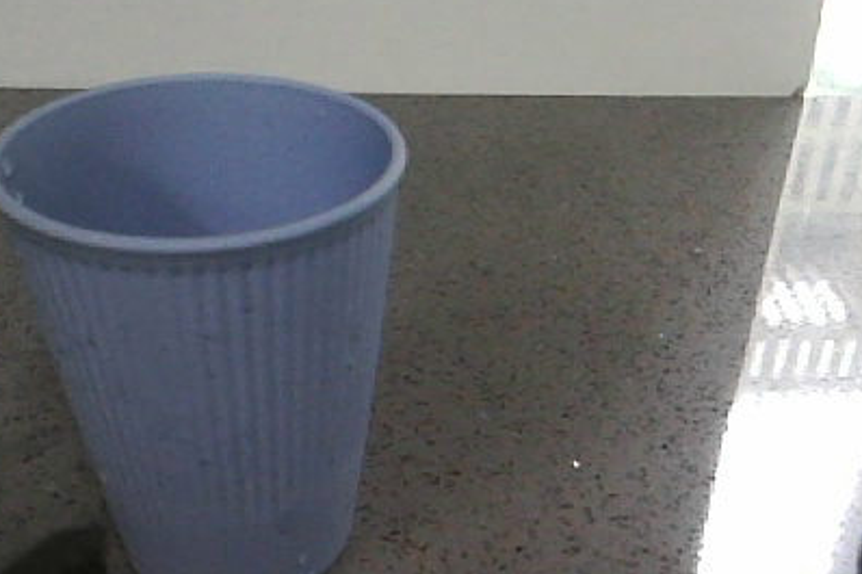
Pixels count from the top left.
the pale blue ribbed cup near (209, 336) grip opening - 71 millimetres
